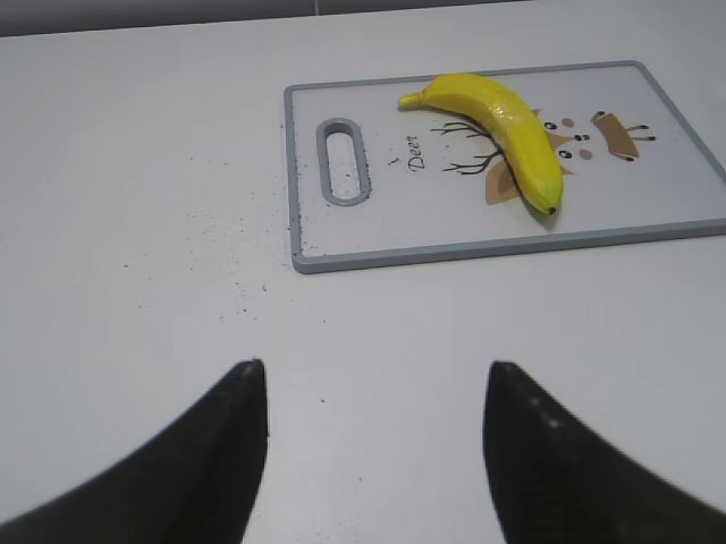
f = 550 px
depth at the spot at (x=649, y=20): 603 millimetres
the spot at (x=472, y=393) distance from viewpoint: 348 millimetres
the spot at (x=528, y=366) depth estimate: 358 millimetres
